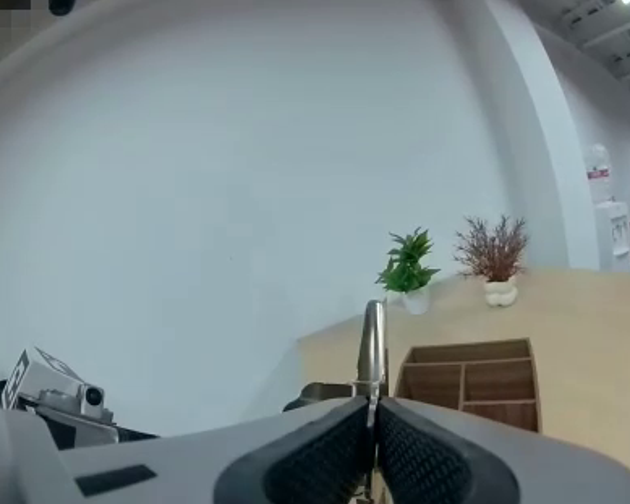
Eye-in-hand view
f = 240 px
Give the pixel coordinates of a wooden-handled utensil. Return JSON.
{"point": null}
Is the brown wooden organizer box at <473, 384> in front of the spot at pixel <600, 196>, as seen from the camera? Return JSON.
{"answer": true}
